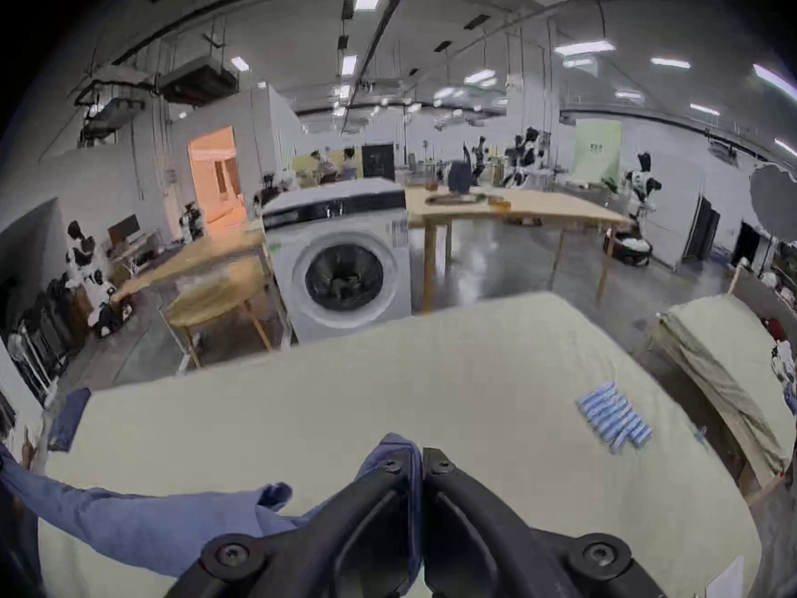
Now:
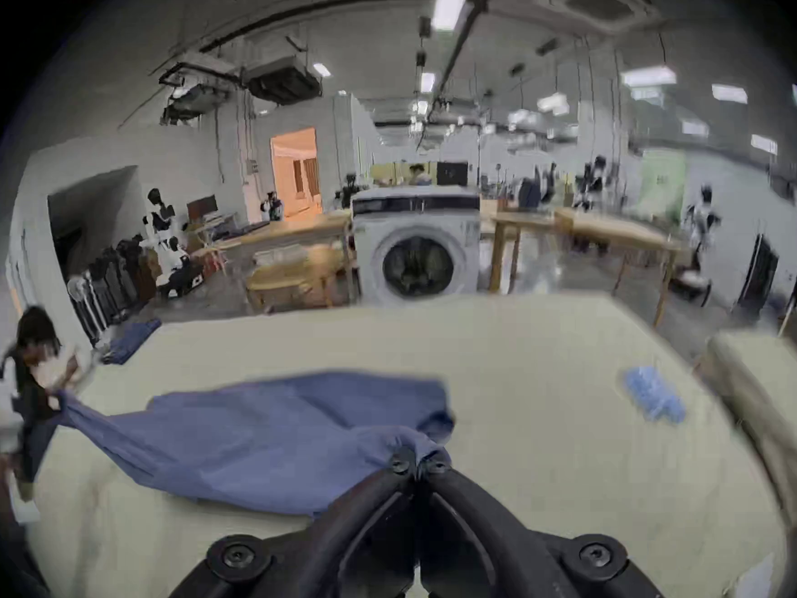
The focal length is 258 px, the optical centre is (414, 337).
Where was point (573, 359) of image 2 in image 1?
[525, 389]
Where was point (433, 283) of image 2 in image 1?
[365, 287]
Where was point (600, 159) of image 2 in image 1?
[531, 132]
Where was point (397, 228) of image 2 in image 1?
[317, 239]
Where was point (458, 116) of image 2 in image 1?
[382, 97]
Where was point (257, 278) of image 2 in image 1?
[179, 311]
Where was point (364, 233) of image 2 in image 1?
[281, 250]
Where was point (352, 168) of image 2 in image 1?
[272, 164]
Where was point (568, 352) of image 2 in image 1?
[519, 381]
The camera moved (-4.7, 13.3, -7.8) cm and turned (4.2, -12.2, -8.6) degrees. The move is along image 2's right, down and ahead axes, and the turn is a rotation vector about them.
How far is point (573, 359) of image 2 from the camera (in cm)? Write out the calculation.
Match in image 1: (525, 389)
Lens distortion: too large to triangulate
Estimated depth ~ 50.2 cm
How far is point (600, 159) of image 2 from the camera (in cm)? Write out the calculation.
Match in image 1: (531, 132)
Lens distortion: too large to triangulate
Estimated depth ~ 251.1 cm
